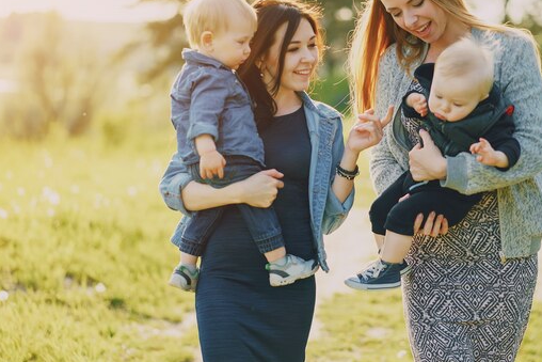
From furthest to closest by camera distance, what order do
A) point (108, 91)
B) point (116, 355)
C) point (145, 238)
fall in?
point (108, 91) > point (145, 238) > point (116, 355)

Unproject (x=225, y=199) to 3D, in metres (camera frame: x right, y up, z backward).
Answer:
(-0.18, -0.07, -2.91)

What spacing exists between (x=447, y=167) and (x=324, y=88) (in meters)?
28.2

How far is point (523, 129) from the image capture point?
274 centimetres

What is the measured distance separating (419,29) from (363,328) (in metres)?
3.34

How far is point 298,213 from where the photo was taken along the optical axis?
122 inches

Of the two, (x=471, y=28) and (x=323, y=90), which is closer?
(x=471, y=28)

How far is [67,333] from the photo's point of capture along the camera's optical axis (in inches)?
192

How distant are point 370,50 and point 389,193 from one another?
684mm

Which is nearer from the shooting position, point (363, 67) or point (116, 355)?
point (363, 67)

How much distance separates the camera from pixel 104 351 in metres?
4.90

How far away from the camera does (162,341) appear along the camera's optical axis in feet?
17.5

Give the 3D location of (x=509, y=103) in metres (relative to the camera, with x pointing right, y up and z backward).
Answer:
(0.91, 0.30, -2.79)

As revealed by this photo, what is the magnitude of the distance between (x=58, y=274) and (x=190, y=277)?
118 inches

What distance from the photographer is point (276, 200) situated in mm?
3084

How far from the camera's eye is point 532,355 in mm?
5169

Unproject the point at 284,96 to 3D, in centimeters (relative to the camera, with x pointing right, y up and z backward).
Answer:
(6, 37, -323)

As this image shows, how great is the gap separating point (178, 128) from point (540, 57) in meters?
1.51

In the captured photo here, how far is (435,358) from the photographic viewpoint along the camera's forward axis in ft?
9.97

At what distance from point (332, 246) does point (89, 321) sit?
3.49m

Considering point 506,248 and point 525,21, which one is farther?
point 525,21

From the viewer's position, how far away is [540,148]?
8.89 feet

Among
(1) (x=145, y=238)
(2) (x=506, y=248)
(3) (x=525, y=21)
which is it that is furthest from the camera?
(3) (x=525, y=21)
